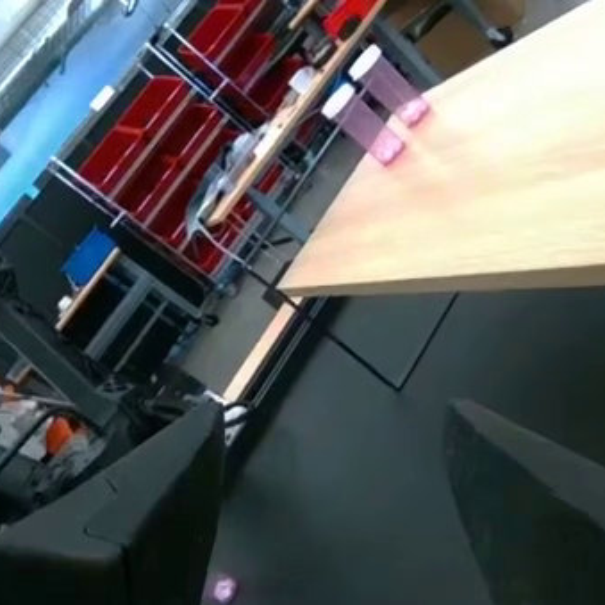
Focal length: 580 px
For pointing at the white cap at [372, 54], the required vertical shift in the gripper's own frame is up.
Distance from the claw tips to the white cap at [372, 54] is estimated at 379 millimetres.
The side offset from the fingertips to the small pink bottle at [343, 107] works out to 36 millimetres to the right.
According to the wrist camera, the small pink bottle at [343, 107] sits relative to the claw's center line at 56 millimetres up.
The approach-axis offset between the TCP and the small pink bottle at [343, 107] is 344 millimetres.
